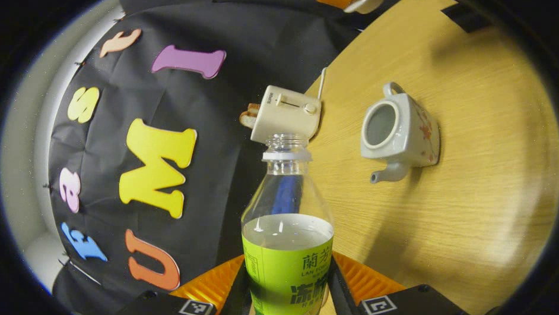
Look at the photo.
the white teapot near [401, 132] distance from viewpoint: 0.120 meters
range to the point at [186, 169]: 0.551 meters
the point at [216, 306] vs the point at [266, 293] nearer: The point at [216, 306]
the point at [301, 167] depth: 0.109 meters
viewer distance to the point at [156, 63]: 0.548 meters
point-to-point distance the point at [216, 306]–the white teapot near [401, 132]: 0.172 meters
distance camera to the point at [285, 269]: 0.085 meters
